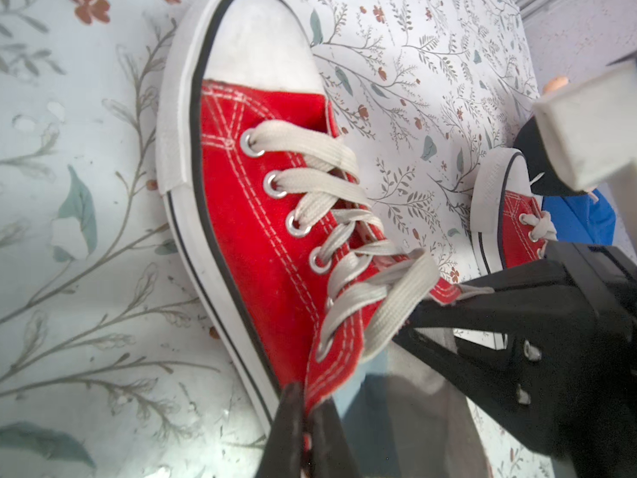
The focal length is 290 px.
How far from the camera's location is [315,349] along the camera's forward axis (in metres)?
0.095

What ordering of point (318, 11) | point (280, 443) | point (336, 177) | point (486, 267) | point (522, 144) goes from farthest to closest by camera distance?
point (522, 144), point (486, 267), point (318, 11), point (336, 177), point (280, 443)

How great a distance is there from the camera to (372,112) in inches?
8.68

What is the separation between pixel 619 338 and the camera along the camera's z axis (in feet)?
0.334

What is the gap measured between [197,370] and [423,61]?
314 mm

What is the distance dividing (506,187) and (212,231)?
0.285 m

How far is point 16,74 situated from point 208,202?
7.8cm

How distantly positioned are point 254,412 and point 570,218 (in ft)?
1.792

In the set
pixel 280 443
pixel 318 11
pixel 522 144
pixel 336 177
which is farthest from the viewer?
pixel 522 144

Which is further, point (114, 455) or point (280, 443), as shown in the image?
point (114, 455)

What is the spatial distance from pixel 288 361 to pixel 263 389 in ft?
0.050

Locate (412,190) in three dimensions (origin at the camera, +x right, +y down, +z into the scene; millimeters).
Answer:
(75, -37, 233)

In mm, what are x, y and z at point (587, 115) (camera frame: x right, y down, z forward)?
(84, -36, 91)

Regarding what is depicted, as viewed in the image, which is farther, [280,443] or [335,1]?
[335,1]

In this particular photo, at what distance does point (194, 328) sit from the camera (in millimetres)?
119

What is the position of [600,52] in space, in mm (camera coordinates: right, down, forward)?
(539, -334, 555)

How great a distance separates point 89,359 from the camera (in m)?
0.099

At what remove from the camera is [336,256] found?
4.82 inches

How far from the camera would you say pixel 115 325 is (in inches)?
4.13

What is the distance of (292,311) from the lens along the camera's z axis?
11.7 cm

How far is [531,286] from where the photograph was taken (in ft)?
0.427

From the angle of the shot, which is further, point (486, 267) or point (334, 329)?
point (486, 267)

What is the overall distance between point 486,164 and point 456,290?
0.688ft
